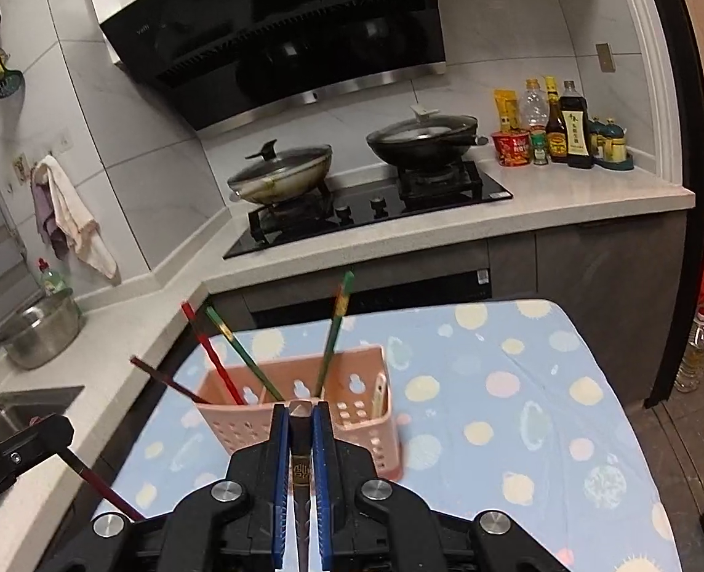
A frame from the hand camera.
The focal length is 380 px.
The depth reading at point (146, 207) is 0.925 m.
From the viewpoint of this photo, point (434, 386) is 0.486 m away.
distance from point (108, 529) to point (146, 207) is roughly 1.045 m
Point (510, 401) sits 0.430 m from the camera.
